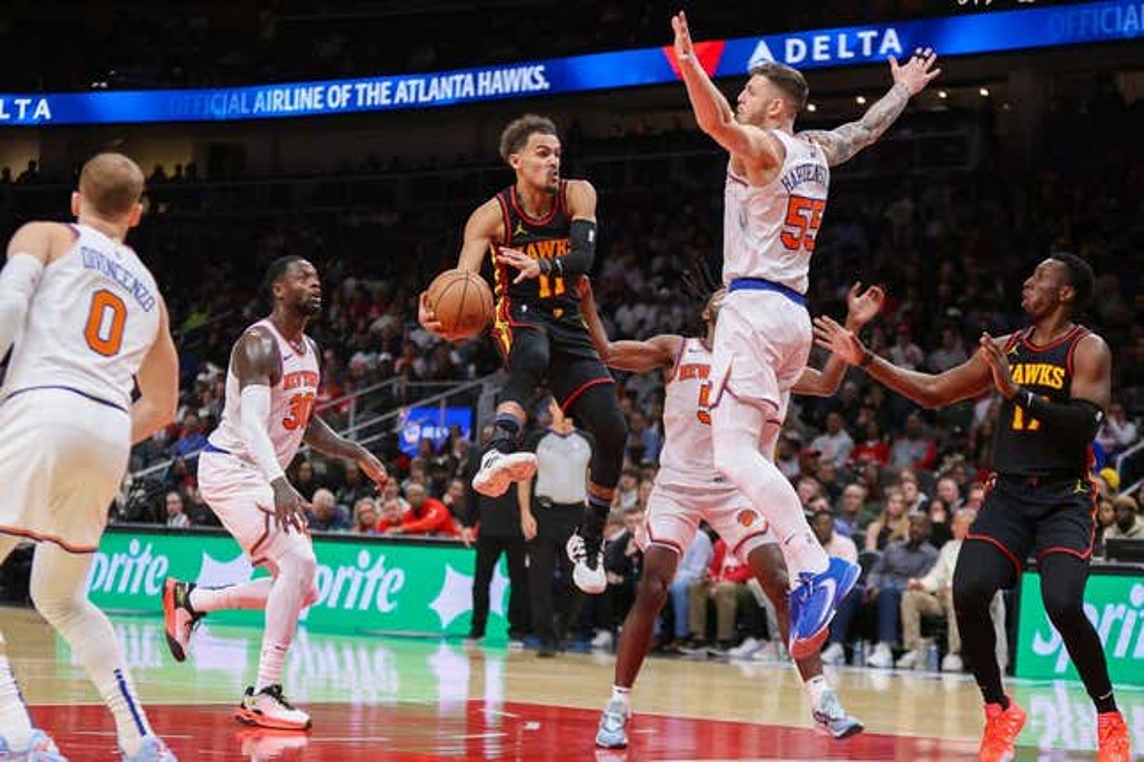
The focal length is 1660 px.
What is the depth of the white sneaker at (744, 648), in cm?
1472.7
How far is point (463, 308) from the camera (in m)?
7.641
